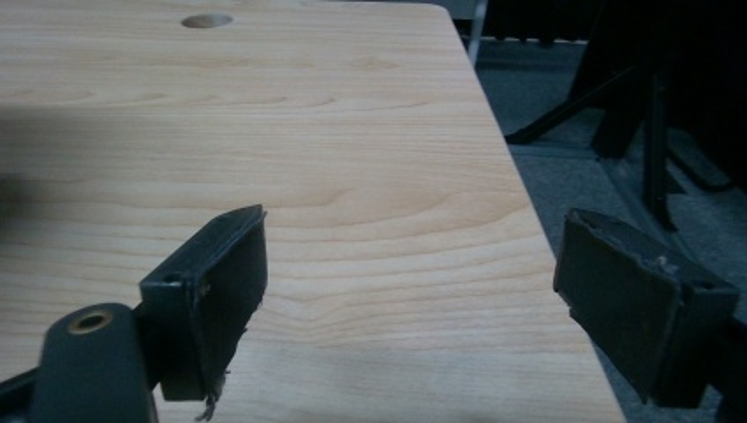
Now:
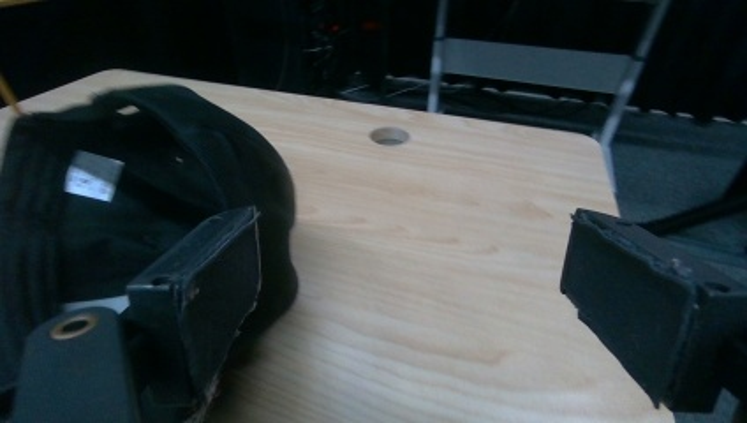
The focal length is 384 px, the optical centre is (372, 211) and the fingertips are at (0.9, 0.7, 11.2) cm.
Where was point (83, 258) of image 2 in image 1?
out of view
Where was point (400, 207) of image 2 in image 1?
[213, 77]
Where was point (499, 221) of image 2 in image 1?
[338, 76]
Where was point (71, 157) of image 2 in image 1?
out of view
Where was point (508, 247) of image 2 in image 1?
[348, 96]
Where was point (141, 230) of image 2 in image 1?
out of view
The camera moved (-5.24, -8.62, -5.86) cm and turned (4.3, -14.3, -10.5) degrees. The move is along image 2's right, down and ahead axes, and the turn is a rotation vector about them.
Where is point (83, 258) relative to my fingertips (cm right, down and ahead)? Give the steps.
Same point in image 1: out of view, so can't triangulate
Estimated depth ≈ 24.0 cm
Right of the camera ≈ -18.3 cm
Down from the camera ≈ 3.0 cm
From the fingertips = (right, down, depth) − fingertips = (-18.3, 3.0, 24.0) − (0.9, 0.7, 11.2) = (-19.2, 2.3, 12.8) cm
Would the fingertips close on that exact spot? no
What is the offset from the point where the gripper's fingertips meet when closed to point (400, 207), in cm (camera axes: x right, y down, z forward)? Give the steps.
Same point in image 1: (213, 77)
Lens distortion: small
With the camera's turn undone = (213, 77) rotated by (-4.3, 14.3, 10.5) degrees = (340, 99)
Disparity in y = 99 − 207 = -108 px
Pixels from centre = 99 − 211 = -112 px
Depth = (focal length × move down − pixels from centre × move ahead) / disparity = (384 × (-8.62) − (-112) × (-5.86)) / (-108) = (-3310.08 − 656.32) / (-108) = -3966.4 / (-108) = 36.7 cm
Right of the camera = (x − centre x) × depth / focal length = (400 − 372) × 36.7 / 384 = 2.7 cm
Down from the camera = (y − centre y) × depth / focal length = (207 − 211) × 36.7 / 384 = -0.4 cm
From the fingertips = (right, down, depth) − fingertips = (2.7, -0.4, 36.7) − (0.9, 0.7, 11.2) = (1.8, -1.1, 25.5) cm
Would the fingertips close on that exact spot? no
